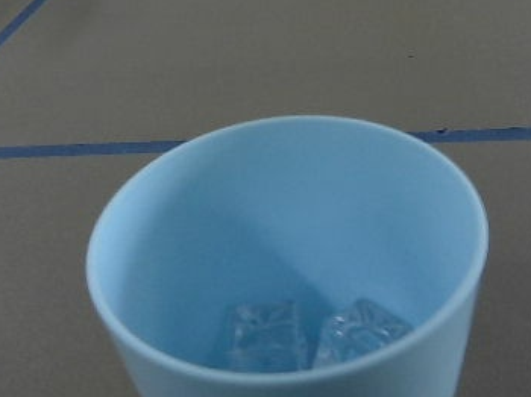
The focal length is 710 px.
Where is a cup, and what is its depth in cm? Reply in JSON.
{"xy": [317, 212], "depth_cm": 17.7}
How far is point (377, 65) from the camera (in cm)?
38.4
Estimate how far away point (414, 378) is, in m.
0.115
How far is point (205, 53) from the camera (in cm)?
41.6
